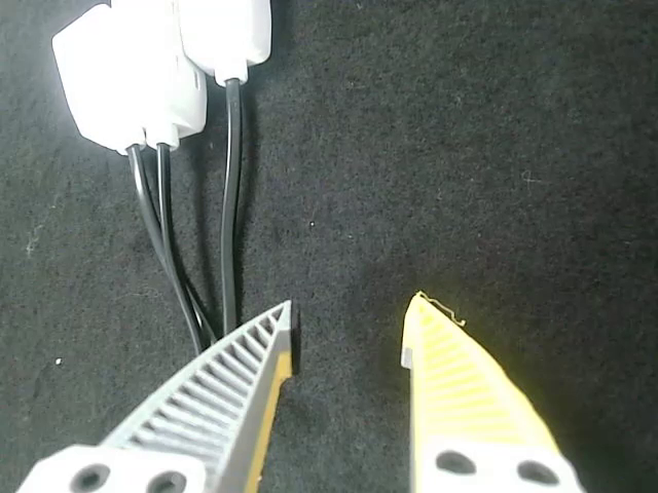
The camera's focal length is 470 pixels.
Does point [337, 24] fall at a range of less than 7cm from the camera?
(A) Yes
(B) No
B
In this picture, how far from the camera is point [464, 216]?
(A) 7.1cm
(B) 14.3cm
B
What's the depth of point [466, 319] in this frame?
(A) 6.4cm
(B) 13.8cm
B
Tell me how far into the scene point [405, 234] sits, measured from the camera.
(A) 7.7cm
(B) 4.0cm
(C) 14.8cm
C
